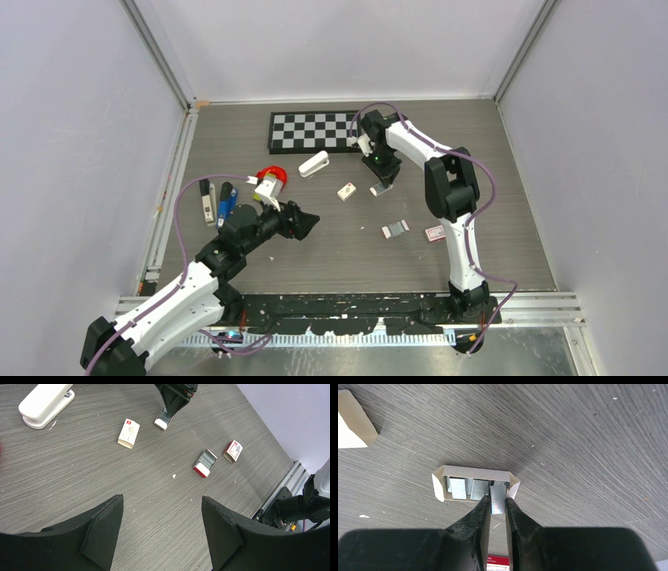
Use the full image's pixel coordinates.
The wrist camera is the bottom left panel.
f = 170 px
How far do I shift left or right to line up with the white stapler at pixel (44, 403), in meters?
0.182 meters to the left
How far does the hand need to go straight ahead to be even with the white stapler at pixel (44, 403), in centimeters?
16.9 centimeters
